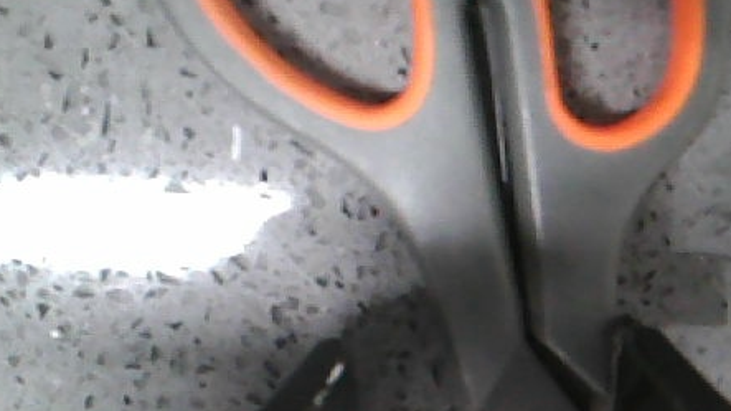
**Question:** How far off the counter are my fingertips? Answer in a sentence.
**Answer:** The fingertips are 19 mm off the counter.

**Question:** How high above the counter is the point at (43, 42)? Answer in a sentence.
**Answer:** The point at (43, 42) is 0 mm above the counter.

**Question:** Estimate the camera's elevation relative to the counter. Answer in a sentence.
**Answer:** The camera is 131 mm above the counter.

